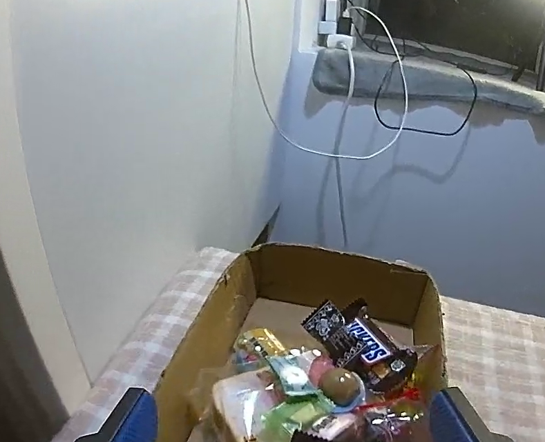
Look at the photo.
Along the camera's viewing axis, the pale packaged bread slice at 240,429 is 9.1 inches out.
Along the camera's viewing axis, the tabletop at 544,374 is 12.7 inches out.
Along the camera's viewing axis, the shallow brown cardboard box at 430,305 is 12.9 inches out.
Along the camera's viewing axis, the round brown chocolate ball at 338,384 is 10.1 inches out.
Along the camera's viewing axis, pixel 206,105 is 18.4 inches out.
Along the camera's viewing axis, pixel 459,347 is 14.0 inches out.
